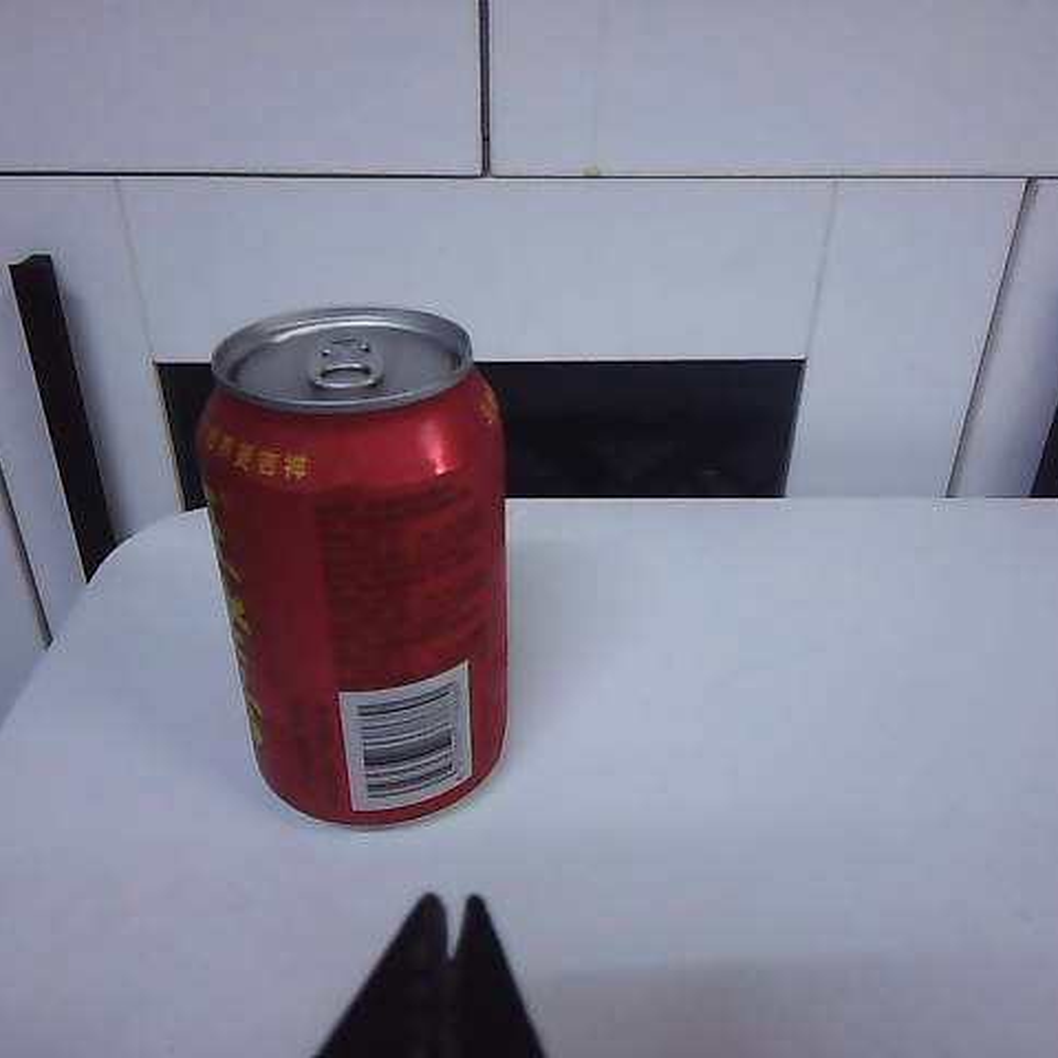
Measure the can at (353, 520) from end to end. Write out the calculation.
Actual span ≈ 12.3 cm
Endpoints: (347, 307), (362, 824)
Span in pixels = √((362 − 347)² + (824 − 307)²) = 517 px
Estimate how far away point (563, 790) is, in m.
0.267
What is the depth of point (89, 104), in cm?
34.1
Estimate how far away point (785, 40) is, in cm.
34.4
